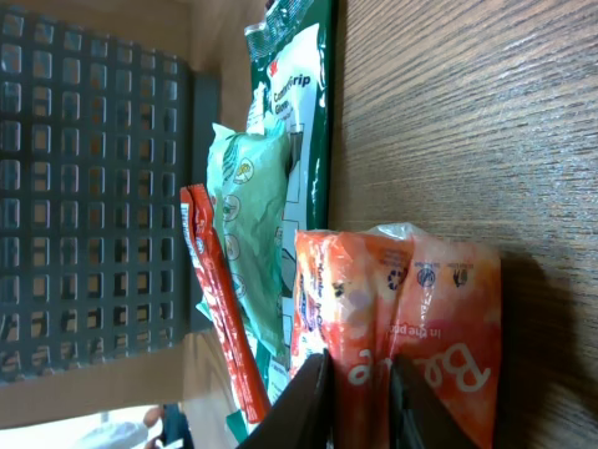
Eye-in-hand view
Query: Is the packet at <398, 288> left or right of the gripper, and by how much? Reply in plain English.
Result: 0.3 in to the right, approximately.
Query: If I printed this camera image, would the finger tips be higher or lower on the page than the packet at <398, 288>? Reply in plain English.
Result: The finger tips are lower in the camera image.
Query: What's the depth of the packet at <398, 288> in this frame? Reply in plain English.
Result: It's 3.5 in away.
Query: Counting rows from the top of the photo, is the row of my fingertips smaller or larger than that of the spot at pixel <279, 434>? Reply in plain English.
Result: The row number is smaller for the fingertips.
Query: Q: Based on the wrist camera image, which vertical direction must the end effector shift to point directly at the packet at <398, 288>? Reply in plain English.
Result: Up, in the camera frame.
